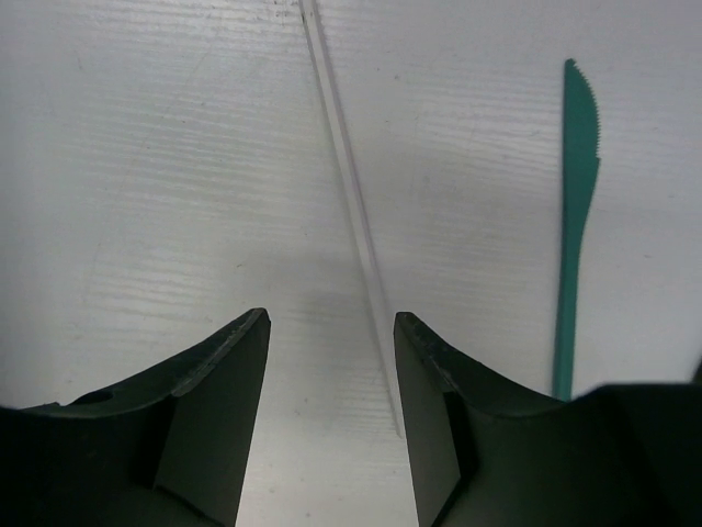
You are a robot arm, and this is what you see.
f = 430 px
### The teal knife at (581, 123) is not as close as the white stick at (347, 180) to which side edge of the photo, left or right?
Left.

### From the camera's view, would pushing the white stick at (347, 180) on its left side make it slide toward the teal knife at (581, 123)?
Yes.

